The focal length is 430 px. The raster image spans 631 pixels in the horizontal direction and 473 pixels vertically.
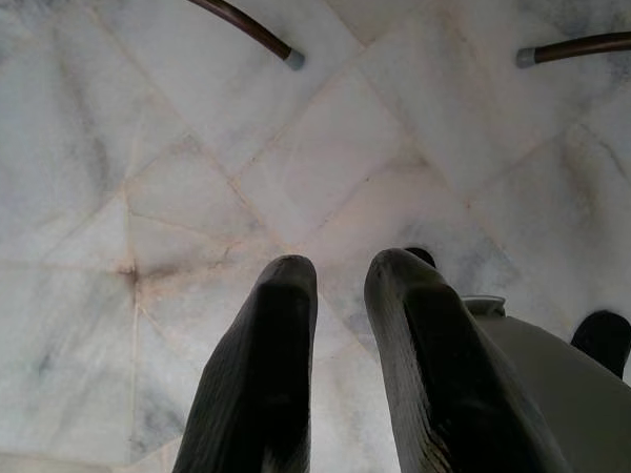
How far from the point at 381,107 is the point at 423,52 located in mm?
104

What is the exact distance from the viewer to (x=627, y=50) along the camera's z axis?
624mm

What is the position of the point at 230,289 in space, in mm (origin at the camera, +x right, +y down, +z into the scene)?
(-135, 84, 677)

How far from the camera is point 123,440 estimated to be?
69.5 cm

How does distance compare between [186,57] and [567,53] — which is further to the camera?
[186,57]

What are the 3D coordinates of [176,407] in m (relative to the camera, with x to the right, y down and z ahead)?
(-0.226, 0.277, 0.686)

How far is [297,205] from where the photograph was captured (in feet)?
2.182

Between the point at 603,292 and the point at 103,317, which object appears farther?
the point at 103,317

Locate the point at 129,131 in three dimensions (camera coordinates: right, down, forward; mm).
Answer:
(-305, -171, 698)

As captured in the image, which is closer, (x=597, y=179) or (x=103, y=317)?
(x=597, y=179)

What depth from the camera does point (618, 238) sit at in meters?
0.621

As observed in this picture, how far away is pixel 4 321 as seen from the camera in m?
0.721

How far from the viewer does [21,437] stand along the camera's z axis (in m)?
0.714

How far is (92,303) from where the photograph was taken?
704 millimetres

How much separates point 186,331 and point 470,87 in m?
0.579

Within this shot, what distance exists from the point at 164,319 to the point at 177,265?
90 mm

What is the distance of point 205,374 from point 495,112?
65.8 centimetres

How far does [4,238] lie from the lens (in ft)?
2.370

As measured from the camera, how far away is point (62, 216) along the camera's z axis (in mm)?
712

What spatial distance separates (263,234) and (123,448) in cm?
42.4

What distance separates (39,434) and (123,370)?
7.44 inches
